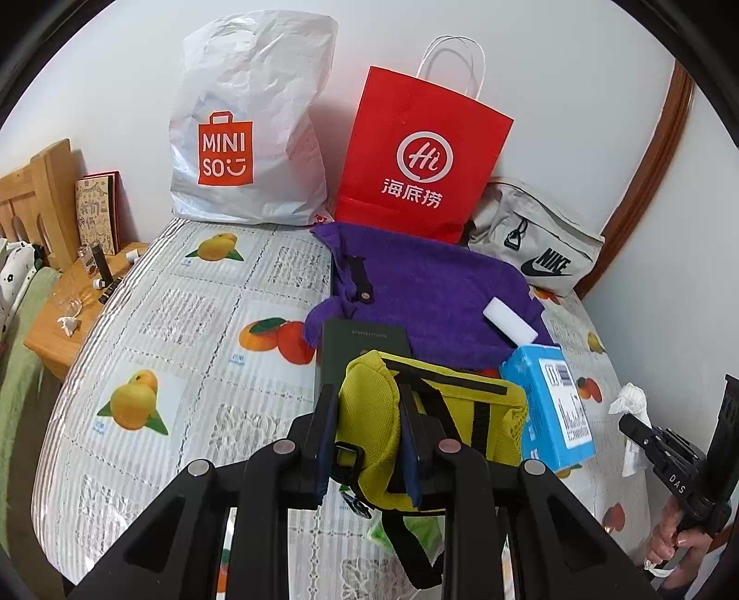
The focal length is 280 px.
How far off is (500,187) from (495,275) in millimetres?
163

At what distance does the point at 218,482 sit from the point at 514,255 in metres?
0.55

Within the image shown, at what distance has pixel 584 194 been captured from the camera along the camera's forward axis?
19.56 inches

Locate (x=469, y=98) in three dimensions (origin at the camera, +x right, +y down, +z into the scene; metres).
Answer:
(0.150, -0.317, 0.291)

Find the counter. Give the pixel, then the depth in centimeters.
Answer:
(185, 324), 26.6 centimeters

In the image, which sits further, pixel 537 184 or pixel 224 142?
pixel 537 184

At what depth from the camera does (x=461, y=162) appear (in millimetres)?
368

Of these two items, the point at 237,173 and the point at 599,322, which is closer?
the point at 237,173

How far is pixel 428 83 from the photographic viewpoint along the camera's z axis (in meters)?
0.28

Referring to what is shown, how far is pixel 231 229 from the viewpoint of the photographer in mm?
384

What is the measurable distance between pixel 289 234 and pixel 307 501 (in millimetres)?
405

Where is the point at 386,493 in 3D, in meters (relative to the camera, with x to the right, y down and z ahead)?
(0.008, 0.066, 0.093)

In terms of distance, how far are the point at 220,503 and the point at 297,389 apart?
203 mm

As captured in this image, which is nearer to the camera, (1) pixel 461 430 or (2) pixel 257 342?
(1) pixel 461 430

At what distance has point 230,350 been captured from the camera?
0.870 feet

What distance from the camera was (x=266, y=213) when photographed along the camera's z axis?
0.37 metres

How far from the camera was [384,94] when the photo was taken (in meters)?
0.30

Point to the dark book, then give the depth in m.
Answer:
[360,345], 0.236 m

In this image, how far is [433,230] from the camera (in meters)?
0.46
